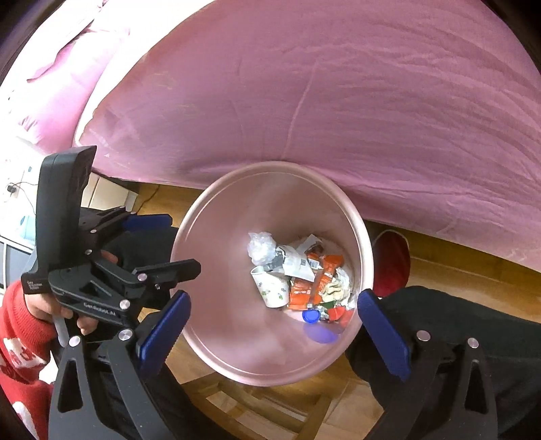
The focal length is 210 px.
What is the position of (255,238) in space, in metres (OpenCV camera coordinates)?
(-0.030, 0.009, 0.377)

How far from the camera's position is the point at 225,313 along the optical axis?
1.077 feet

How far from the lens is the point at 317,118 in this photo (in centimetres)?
12.9

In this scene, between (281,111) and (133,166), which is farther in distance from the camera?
(133,166)

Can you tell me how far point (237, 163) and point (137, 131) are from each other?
0.536 feet

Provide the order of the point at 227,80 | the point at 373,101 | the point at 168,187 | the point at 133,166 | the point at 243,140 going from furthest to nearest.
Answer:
the point at 168,187, the point at 133,166, the point at 243,140, the point at 227,80, the point at 373,101

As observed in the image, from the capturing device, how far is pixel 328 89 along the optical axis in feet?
0.327

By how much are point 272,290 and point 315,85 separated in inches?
14.36

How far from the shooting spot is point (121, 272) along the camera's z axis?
115 mm

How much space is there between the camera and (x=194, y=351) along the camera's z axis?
0.223 m

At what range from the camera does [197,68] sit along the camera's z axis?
10.7 cm

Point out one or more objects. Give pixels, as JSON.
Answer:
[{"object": "red sleeve", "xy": [20, 325]}]

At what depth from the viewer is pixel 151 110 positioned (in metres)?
0.170

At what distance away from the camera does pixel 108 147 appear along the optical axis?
12.70 inches

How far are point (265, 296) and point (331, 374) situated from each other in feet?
0.900

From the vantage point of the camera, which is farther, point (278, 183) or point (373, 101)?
point (278, 183)

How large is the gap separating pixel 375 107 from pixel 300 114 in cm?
5.5

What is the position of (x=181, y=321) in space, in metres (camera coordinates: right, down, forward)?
(-0.047, 0.045, 0.093)
